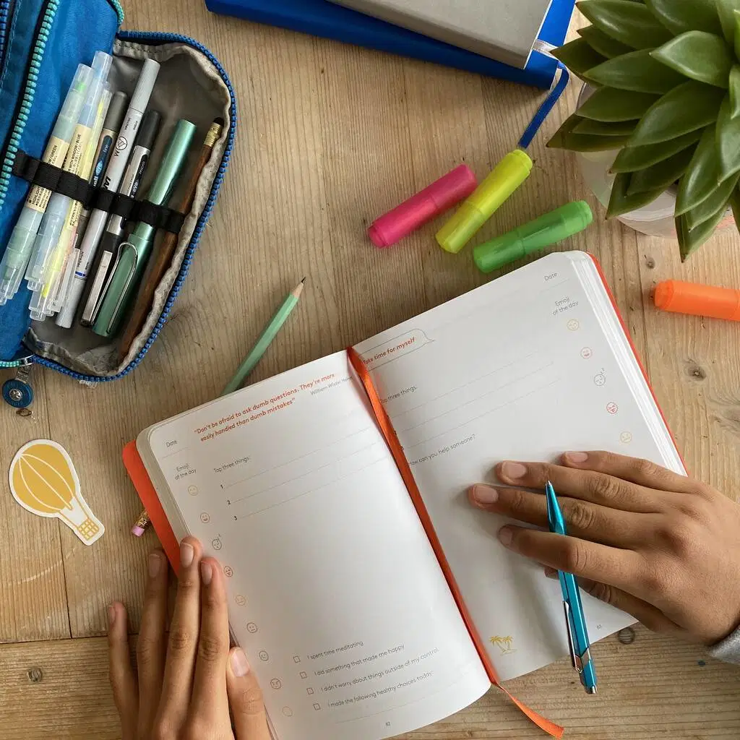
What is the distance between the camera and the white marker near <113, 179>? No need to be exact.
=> ~57 centimetres.
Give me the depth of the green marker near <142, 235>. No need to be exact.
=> ~57 centimetres.
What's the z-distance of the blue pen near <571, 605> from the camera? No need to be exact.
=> ~56 centimetres.
